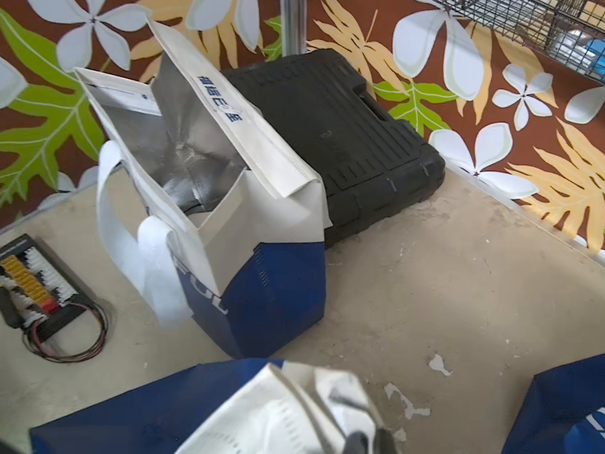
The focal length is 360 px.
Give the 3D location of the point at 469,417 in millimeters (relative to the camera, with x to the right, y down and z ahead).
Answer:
(206, 218, 407)

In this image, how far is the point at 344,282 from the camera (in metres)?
0.52

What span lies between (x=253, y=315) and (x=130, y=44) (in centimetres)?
46.6

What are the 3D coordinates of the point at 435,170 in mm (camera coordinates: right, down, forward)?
(216, -85, 557)

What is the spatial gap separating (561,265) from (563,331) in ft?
0.38

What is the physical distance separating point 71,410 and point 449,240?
531 millimetres

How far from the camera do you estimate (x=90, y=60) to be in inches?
23.11

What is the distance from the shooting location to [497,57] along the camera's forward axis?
0.54 m

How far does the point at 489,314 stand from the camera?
1.588 feet

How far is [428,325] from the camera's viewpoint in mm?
478

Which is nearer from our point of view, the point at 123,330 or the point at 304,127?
the point at 123,330

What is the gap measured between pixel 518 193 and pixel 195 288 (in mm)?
584

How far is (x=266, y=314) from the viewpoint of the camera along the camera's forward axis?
14.81 inches

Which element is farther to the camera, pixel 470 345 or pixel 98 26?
pixel 98 26

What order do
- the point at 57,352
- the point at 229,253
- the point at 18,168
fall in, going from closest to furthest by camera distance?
the point at 229,253
the point at 57,352
the point at 18,168

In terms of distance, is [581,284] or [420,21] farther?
[420,21]

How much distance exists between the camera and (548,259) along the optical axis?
1.772 feet

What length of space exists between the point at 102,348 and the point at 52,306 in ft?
0.25

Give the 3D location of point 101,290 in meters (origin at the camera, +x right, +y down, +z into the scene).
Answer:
(-0.253, 0.078, 0.520)

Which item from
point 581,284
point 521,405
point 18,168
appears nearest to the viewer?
point 521,405

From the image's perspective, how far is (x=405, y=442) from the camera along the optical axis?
0.40 metres

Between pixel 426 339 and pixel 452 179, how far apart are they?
30.8 cm

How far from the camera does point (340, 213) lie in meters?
0.50
